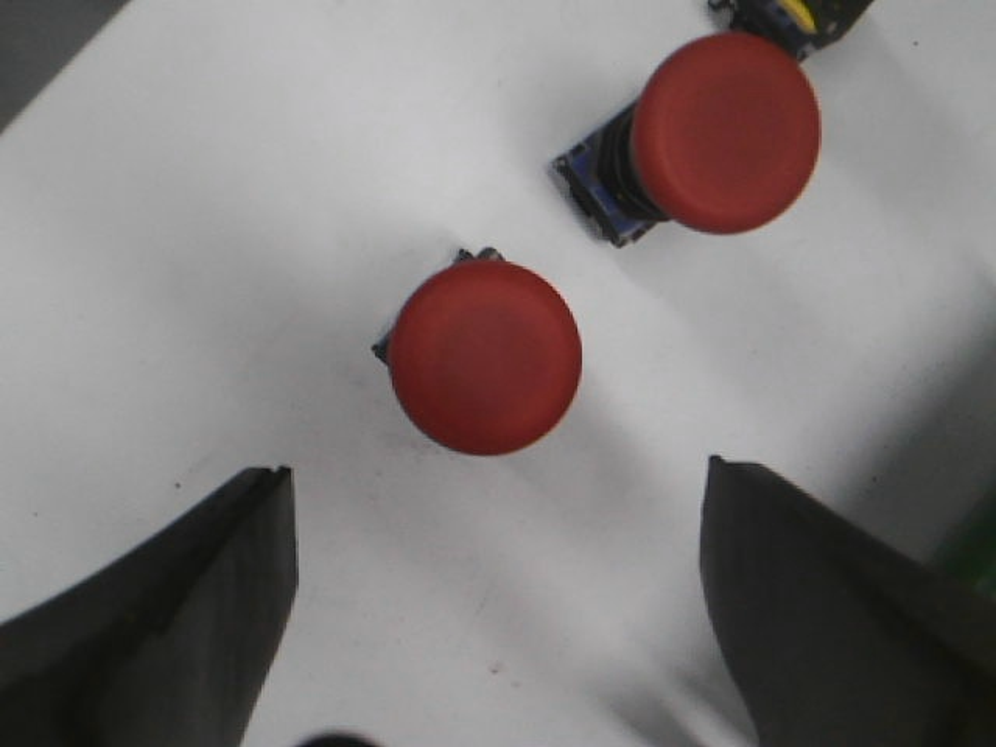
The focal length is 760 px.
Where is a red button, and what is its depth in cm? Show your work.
Pixel: (486, 343)
Endpoints: (418, 289), (553, 425)
Size in pixels = √((553 − 418)² + (425 − 289)²) = 192 px
Actual size ≈ 3.8 cm
Depth = focal length × actual size ÷ size in pixels = 760 × 3.8 ÷ 192 = 15.0 cm
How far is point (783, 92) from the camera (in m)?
0.152
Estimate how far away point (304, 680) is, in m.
0.223
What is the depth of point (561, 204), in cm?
22.4
